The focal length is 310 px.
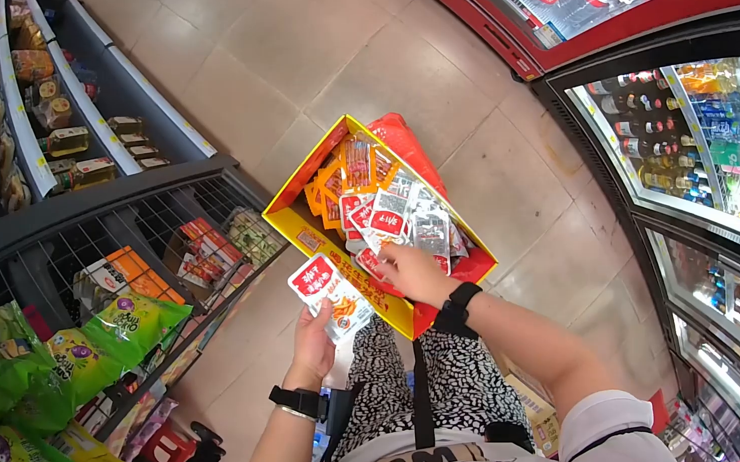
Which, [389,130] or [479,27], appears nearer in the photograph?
[389,130]

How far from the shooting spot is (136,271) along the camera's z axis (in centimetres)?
41.4

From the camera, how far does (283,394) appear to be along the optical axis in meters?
0.345

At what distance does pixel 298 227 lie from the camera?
52.3 cm

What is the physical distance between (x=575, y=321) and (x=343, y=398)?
4.206ft

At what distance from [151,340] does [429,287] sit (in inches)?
14.57

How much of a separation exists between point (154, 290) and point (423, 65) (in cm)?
102.5

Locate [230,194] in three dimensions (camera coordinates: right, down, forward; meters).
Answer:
(-0.431, -0.113, 0.883)

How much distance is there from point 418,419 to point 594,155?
3.319 ft

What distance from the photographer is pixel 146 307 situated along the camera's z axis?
31.7 centimetres

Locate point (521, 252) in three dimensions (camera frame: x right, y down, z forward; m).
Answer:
(0.585, 0.080, 1.091)

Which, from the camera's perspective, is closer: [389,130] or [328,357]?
[328,357]

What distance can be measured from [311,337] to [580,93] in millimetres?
1027

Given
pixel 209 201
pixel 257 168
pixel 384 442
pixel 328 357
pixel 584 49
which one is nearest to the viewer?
pixel 384 442

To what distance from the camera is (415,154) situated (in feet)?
2.075

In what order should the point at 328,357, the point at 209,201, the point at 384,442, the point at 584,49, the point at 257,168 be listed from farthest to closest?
the point at 257,168
the point at 209,201
the point at 584,49
the point at 328,357
the point at 384,442

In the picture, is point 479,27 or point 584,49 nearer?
point 584,49

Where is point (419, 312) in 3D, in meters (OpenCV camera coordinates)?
(0.095, 0.157, 0.577)

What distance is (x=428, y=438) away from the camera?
11.99 inches

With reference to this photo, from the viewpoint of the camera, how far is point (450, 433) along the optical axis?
0.315 m

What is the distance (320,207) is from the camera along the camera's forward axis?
0.566 m

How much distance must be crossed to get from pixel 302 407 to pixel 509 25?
101.5cm

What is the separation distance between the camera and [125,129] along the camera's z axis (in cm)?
76.1
